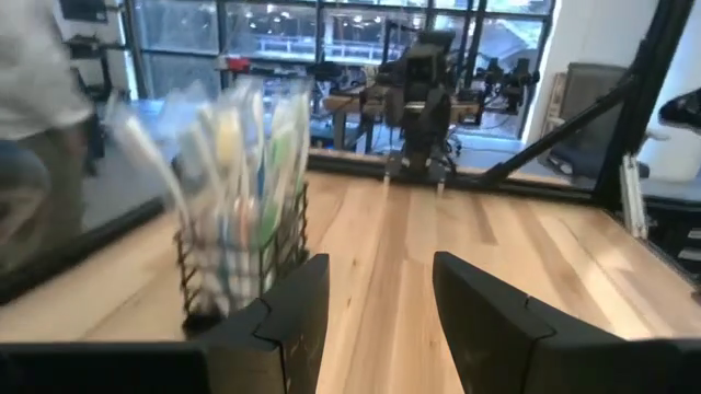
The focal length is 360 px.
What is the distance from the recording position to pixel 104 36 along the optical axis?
3.60 meters

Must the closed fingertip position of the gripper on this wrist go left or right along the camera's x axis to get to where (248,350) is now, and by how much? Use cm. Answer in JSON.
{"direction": "left", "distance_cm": 2.3}

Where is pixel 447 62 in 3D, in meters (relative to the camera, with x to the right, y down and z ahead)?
(0.144, -0.209, 0.537)

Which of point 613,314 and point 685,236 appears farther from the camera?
point 685,236

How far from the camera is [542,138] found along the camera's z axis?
25.51 inches

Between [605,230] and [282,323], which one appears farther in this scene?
[605,230]

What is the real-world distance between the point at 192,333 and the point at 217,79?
16.630 feet

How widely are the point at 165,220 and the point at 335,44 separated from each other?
4.26 m

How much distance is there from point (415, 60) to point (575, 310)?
379mm

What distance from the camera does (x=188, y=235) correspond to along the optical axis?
0.26 m

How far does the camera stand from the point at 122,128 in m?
0.22

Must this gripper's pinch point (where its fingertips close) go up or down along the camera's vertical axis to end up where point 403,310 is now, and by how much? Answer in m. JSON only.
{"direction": "down", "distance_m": 0.094}

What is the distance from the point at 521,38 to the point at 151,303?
14.517ft

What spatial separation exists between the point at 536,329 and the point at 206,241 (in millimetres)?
247

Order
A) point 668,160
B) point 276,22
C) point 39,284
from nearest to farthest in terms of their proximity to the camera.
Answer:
point 39,284 < point 668,160 < point 276,22

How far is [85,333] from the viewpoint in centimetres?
30.7

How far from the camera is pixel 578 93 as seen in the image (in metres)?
2.58

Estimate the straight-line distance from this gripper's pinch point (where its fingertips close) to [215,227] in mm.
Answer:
186

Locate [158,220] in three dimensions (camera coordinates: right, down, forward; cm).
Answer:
(-28.2, 2.9, 51.1)

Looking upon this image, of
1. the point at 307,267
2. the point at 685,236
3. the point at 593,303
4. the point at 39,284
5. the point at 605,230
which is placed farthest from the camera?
the point at 685,236

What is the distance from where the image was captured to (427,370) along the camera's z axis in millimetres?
296

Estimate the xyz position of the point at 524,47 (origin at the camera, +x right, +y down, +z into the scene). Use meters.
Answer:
(1.865, -1.664, 3.829)

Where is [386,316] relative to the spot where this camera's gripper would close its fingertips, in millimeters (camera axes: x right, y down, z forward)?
(23, 98, 245)

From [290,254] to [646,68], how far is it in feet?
2.12

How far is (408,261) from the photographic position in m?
0.46

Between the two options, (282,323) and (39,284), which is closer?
(282,323)

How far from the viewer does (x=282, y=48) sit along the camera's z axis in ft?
14.66
